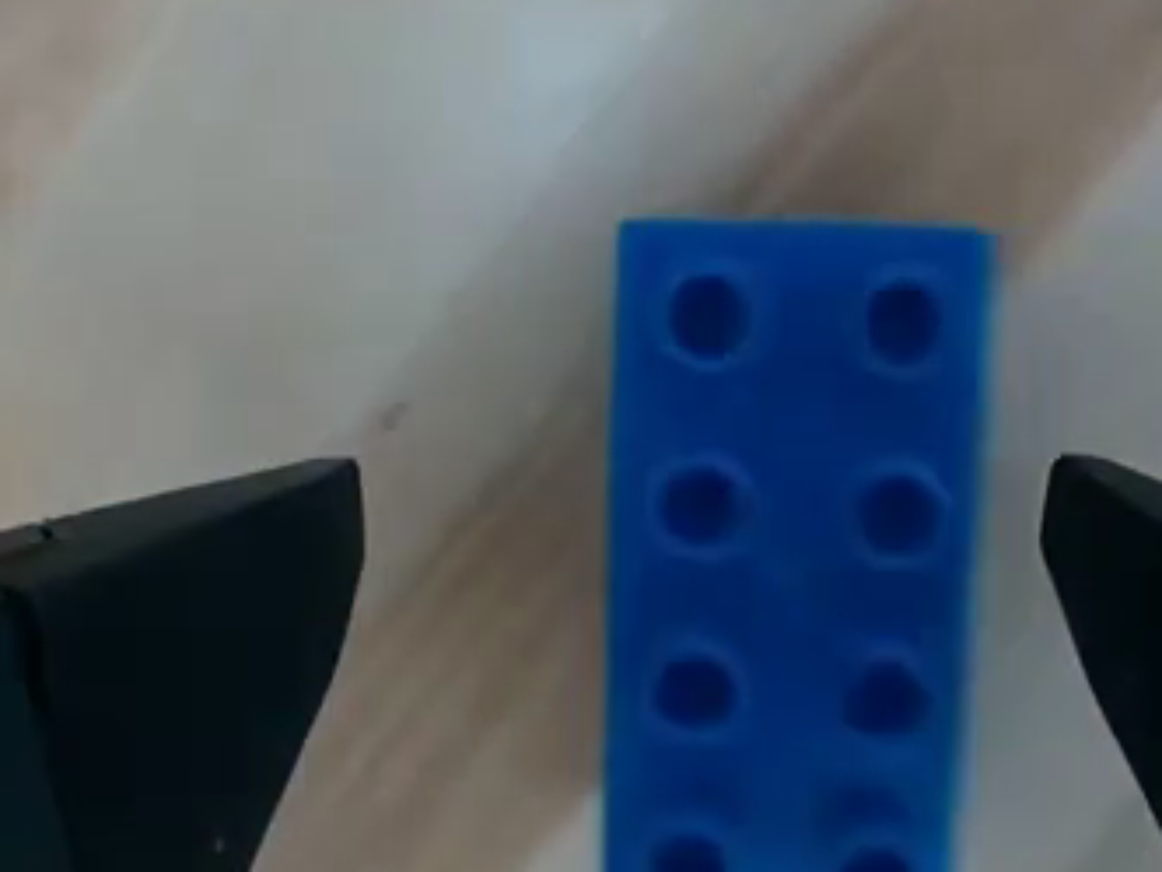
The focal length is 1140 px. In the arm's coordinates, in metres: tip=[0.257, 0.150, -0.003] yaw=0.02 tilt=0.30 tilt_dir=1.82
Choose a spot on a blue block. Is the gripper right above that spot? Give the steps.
Blue block: at (799, 323)
Spot straight below the gripper: (700, 511)
Offset right in the picture: about 0.008 m
Offset up in the picture: about 0.019 m
Picture right, in the arm's axes = (cos(yaw), sin(yaw)) = (cos(0.02), sin(0.02)) = (1.000, 0.020)
Picture up, in the arm's axes = (-sin(yaw), cos(yaw)) = (-0.020, 1.000)
Move = offset right * picture right + offset up * picture up = 0.008 * (1.000, 0.020) + 0.019 * (-0.020, 1.000) = (0.008, 0.019) m
New position = tip + move = (0.257, 0.150) + (0.008, 0.019) = (0.265, 0.169) m
Length of the move = sqrt(0.008^2 + 0.019^2) = 0.021 m
Lined up (within 0.02 m)? 0.021 >= 0.02, so no
